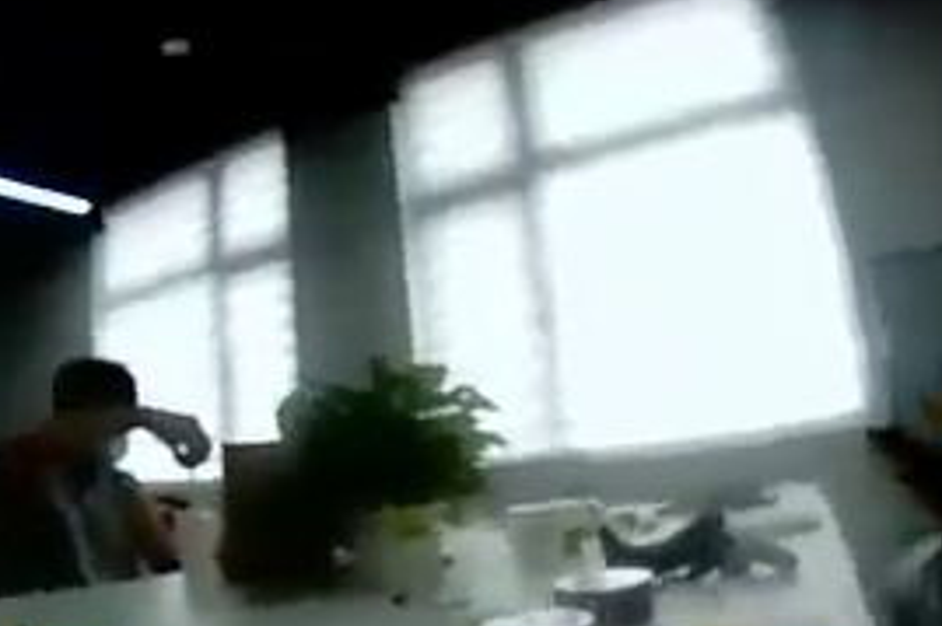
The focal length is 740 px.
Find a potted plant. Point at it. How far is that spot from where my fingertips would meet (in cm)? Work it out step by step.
Where the fingertips would meet: pixel (387, 612), depth ≈ 12.4 cm
Potted plant: pixel (386, 449), depth ≈ 114.5 cm
Forward = object depth − fingertip depth = 114.5 − 12.4 = 102.1 cm
Right of the fingertips ≈ -2.1 cm
Down from the fingertips ≈ 13.8 cm
Distance = √(forward² + right² + down²) = √(102.1² + (-2.1)² + 13.8²) = 103.0 cm
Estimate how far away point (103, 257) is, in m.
4.626
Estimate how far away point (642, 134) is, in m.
2.684
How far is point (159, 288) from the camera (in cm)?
424.2
